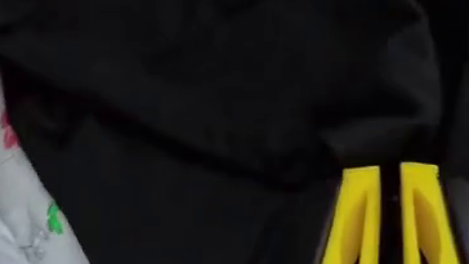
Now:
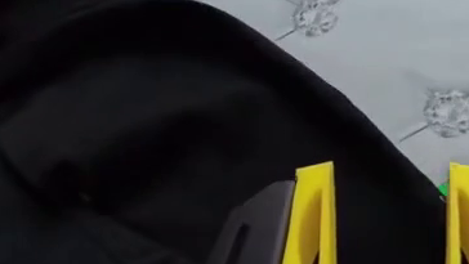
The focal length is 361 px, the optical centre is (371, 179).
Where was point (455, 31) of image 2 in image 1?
out of view
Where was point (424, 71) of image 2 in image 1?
out of view
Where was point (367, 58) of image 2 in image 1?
out of view
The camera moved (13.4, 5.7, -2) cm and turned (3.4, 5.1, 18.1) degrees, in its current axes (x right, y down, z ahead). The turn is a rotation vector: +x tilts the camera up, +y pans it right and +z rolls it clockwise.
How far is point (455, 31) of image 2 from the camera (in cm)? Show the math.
Match in image 1: out of view, so can't triangulate
Depth ≈ 28.6 cm
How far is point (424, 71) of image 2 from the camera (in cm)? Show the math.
Match in image 1: out of view, so can't triangulate
Depth ≈ 28.5 cm
